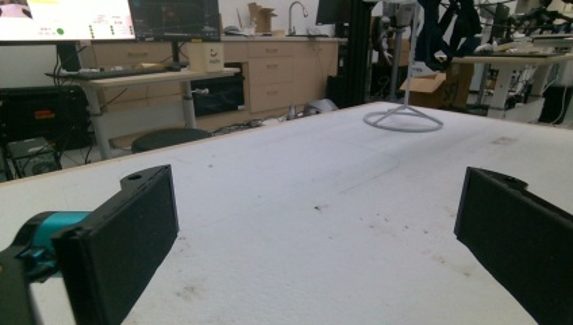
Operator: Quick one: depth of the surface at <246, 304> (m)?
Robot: 0.17 m
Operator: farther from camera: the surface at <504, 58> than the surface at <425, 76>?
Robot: No
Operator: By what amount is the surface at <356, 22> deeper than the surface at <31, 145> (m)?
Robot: 0.36 m
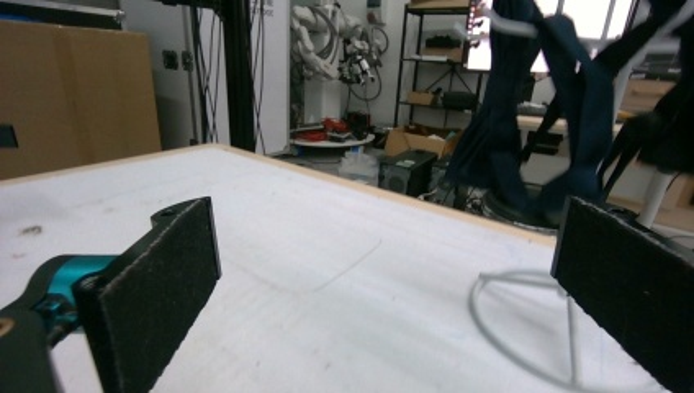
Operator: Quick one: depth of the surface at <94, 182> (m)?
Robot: 0.50 m
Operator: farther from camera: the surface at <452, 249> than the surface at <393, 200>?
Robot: No
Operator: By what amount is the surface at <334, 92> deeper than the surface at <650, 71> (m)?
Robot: 1.80 m
